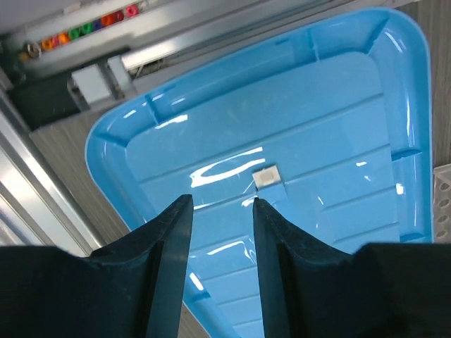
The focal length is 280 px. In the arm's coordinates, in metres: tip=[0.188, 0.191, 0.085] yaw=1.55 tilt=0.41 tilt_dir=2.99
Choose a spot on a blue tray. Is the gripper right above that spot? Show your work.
Blue tray: at (325, 101)
Going straight down, the gripper lands at: (217, 153)
Error right in the picture ≈ 0.074 m
Error up in the picture ≈ 0.040 m
Picture right, in the arm's axes = (cos(yaw), sin(yaw)) = (cos(1.55), sin(1.55)) = (0.021, 1.000)
Picture up, in the arm's axes = (-sin(yaw), cos(yaw)) = (-1.000, 0.021)
Move = error right * picture right + error up * picture up = 0.074 * (0.021, 1.000) + 0.040 * (-1.000, 0.021) = (-0.038, 0.075) m
New position = tip + move = (0.188, 0.191) + (-0.038, 0.075) = (0.150, 0.266) m
Length of the move = sqrt((-0.038)^2 + 0.075^2) = 0.084 m
Lined up (within 0.02 m)? 0.084 >= 0.02, so no
